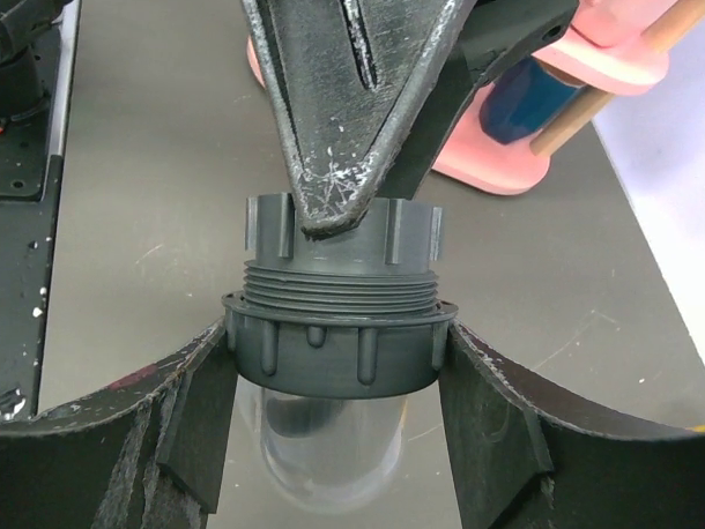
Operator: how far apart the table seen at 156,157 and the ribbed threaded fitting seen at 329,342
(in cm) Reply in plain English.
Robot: From the table seen at 156,157 to the ribbed threaded fitting seen at 329,342 it is 38.4cm.
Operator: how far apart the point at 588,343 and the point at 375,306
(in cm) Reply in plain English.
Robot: From the point at 588,343 to the point at 375,306 it is 48.7cm.
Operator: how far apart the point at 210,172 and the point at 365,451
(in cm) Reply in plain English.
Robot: From the point at 210,172 to the point at 365,451 it is 37.6cm.
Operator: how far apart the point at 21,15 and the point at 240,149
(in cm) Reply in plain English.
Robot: From the point at 21,15 to the point at 240,149 it is 19.9cm.
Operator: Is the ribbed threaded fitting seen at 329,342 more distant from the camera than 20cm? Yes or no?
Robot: no
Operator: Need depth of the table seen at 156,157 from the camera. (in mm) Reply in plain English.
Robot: Measured from the camera, the table seen at 156,157 is 424mm away.
